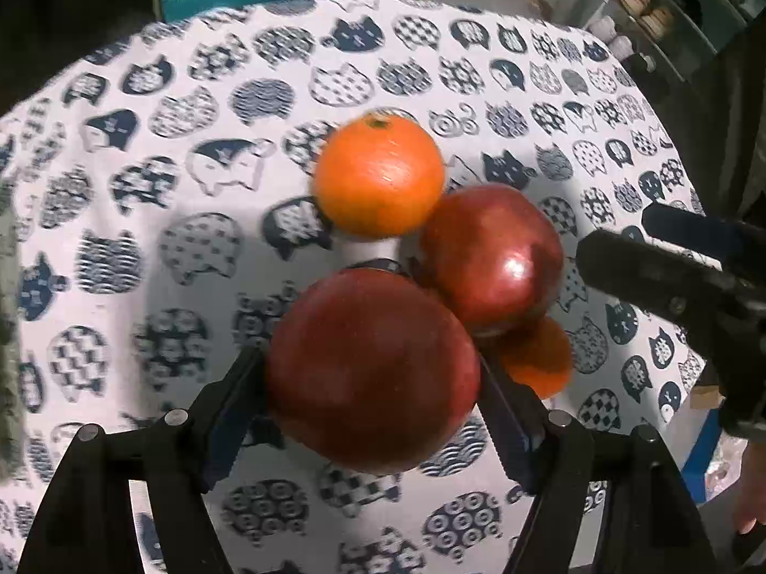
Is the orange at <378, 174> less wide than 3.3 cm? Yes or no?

no

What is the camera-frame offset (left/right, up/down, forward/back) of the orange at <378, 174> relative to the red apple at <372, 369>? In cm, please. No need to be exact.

right: 0; up: 6; forward: 5

